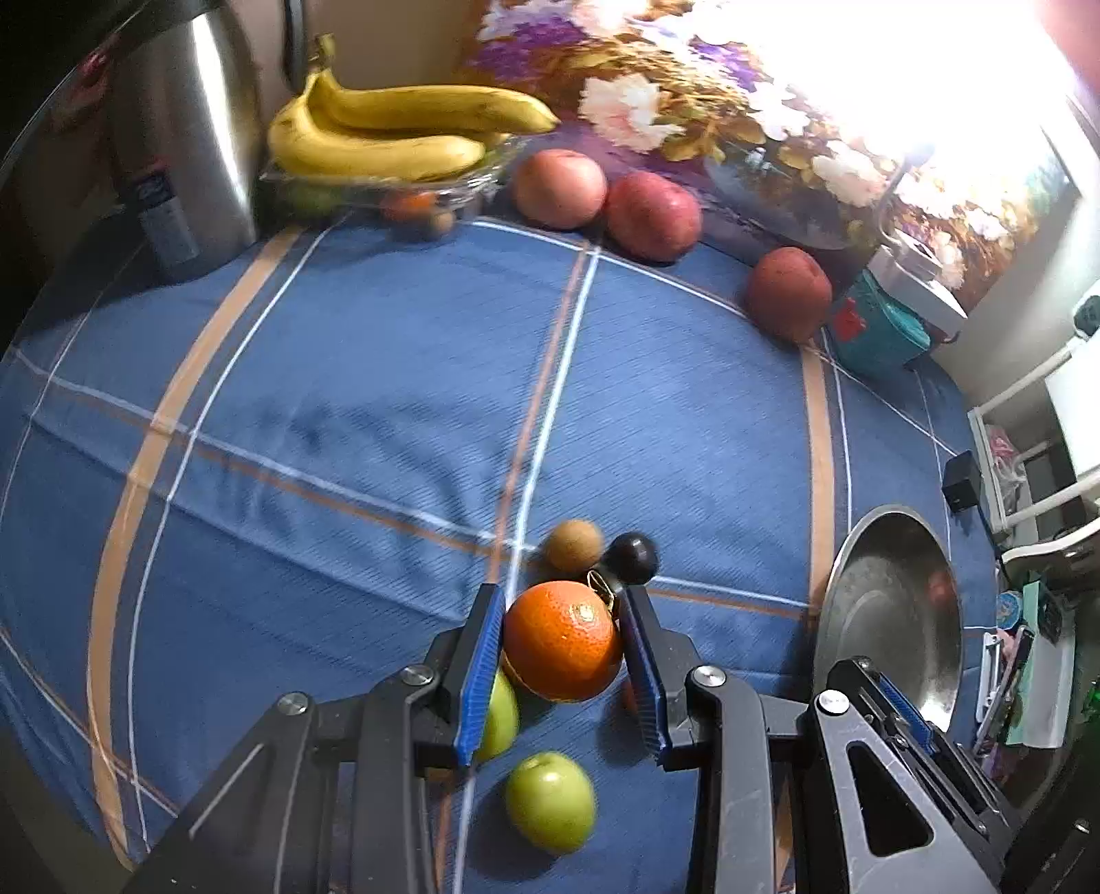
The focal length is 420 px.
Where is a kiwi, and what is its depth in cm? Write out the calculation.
Pixel: (573, 545)
Opposite edges: (547, 567), (598, 527)
Span in pixels = √((598 - 547)² + (567 - 527)²) = 65 px
Physical span ≈ 3.1 cm
Depth = focal length · physical span / span in pixels = 420 · 3.1 / 65 = 20.0 cm
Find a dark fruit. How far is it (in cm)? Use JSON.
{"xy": [631, 558], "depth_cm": 19.5}
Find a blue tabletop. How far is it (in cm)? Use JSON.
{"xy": [386, 386], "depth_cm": 21.3}
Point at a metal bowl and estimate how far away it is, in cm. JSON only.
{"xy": [894, 613], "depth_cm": 25.0}
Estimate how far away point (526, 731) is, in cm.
17.3
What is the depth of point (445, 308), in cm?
23.8
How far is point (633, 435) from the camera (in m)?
0.238
